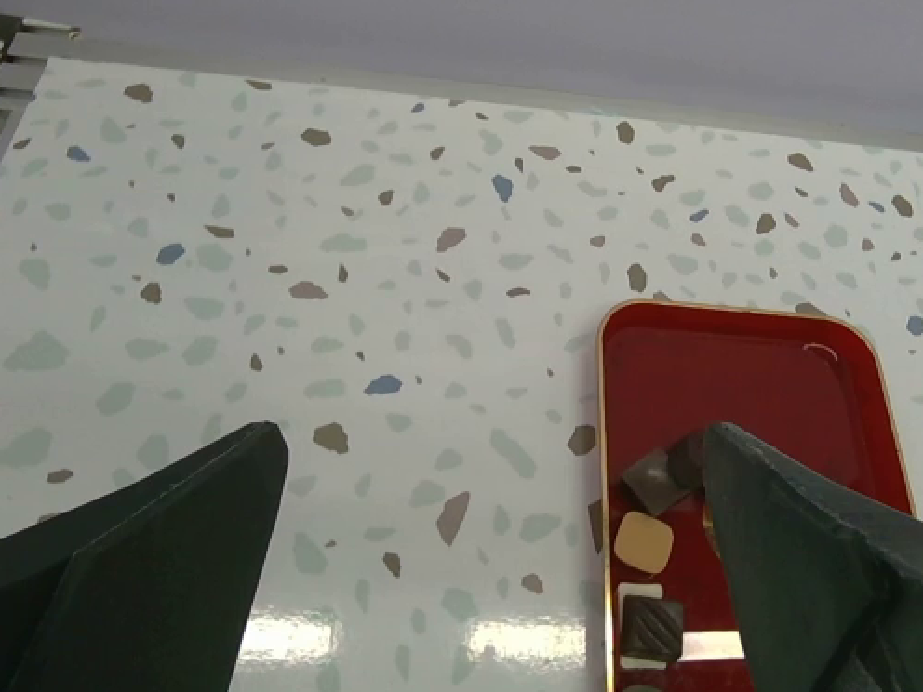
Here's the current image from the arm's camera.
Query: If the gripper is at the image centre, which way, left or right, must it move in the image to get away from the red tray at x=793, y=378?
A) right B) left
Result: B)
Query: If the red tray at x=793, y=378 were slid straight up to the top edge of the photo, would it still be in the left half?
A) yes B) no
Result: B)
